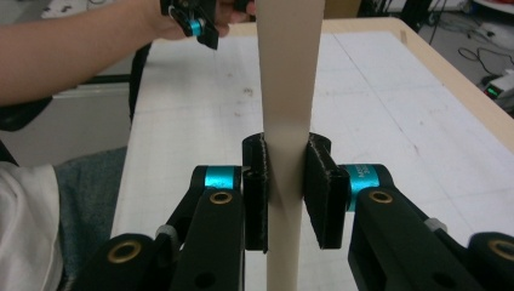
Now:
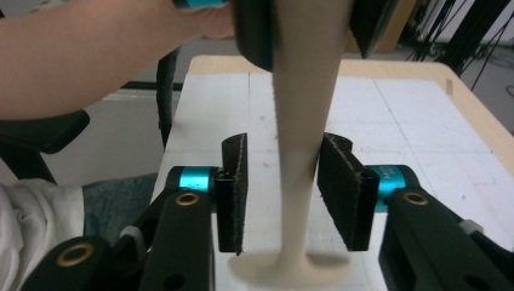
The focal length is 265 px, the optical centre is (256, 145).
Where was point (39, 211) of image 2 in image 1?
[5, 186]
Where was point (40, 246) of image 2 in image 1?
[13, 217]
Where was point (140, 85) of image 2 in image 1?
[102, 79]
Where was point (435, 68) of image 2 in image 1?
[389, 21]
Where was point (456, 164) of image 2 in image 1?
[413, 97]
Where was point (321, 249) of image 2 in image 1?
hidden
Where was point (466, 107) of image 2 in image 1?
[419, 51]
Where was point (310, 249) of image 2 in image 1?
hidden
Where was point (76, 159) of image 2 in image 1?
[43, 160]
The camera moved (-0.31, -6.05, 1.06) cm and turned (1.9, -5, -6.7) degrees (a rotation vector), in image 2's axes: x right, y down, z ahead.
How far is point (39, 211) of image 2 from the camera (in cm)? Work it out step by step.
In image 1: (5, 186)
Lens distortion: small
With the camera's turn undone = (5, 186) rotated by (-1.9, 5, 6.7) degrees = (42, 165)
Parallax in y = 165 - 211 = -46 px
Pixels from centre = 165 - 145 = 20 px
Depth = (focal length × move down - pixels from centre × move ahead) / parallax = (265 × (-6.05) - 20 × 1.06) / (-46) = (-1603.25 - 21.2) / (-46) = -1624.45 / (-46) = 35.3 cm
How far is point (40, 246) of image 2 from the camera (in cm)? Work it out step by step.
In image 1: (13, 217)
Lens distortion: small
With the camera's turn undone = (13, 217) rotated by (-1.9, 5, 6.7) degrees = (44, 195)
Parallax in y = 195 - 246 = -51 px
Pixels from centre = 195 - 145 = 50 px
Depth = (focal length × move down - pixels from centre × move ahead) / parallax = (265 × (-6.05) - 50 × 1.06) / (-51) = (-1603.25 - 53) / (-51) = -1656.25 / (-51) = 32.5 cm
